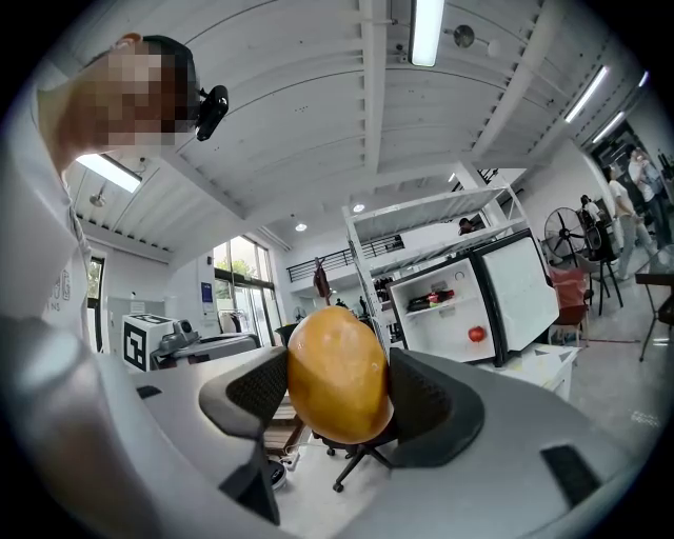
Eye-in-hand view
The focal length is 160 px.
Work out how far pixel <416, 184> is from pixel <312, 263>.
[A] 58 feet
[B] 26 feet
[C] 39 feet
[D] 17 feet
D

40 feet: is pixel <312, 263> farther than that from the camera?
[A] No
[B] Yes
A

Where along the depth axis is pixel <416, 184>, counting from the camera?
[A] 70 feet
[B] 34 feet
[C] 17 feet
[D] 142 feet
C

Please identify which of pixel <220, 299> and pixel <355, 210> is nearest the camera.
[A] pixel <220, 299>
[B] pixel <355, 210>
A

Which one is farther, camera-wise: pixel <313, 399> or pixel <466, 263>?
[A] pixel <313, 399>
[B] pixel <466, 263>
B

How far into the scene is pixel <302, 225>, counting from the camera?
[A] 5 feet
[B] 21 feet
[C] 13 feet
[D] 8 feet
B

